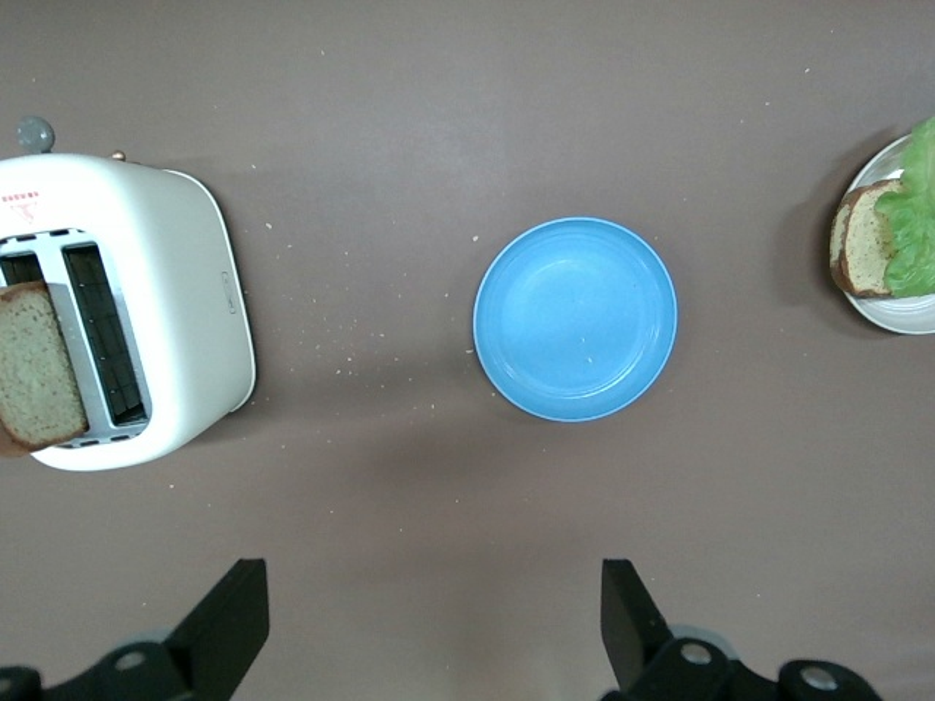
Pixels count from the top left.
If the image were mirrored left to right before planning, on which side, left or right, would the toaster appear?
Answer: right
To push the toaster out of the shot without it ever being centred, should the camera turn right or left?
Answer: right
